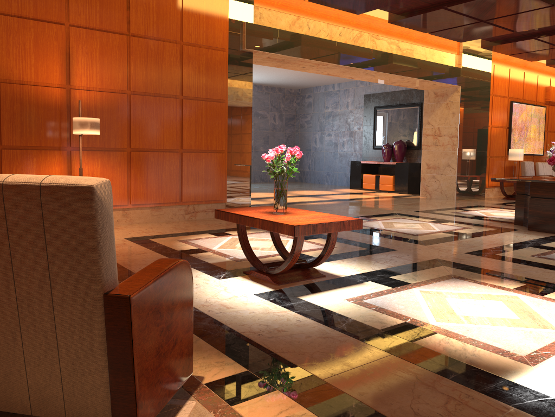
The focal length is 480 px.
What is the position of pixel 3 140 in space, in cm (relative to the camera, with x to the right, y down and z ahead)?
(-334, -59, 585)

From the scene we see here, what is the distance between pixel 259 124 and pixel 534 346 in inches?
589

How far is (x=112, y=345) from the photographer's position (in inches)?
65.2

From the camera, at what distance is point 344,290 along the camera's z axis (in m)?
3.76

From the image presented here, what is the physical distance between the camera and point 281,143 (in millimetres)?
17825

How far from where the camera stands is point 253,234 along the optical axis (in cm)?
623

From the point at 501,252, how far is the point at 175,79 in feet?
16.3

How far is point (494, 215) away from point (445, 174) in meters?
3.18

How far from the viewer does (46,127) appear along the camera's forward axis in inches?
241

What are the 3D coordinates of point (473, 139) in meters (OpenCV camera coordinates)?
(4.88, -1.24, 11.96)

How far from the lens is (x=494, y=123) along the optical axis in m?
12.6

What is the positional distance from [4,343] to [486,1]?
7.27m

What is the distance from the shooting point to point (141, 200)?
6953mm

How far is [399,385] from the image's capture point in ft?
7.27

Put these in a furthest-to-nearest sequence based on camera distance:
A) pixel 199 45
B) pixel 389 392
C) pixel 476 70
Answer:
pixel 476 70
pixel 199 45
pixel 389 392

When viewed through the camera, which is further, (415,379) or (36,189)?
(415,379)

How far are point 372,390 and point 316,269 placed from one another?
2.11m

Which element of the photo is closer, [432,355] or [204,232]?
[432,355]

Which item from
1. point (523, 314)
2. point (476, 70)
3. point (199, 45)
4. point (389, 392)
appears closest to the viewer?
point (389, 392)

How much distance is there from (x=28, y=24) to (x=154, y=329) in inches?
217

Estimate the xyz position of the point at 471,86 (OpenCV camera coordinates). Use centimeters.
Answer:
(474, -251, 1174)

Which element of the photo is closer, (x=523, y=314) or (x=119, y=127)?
(x=523, y=314)

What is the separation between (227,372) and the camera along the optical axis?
2.31 metres
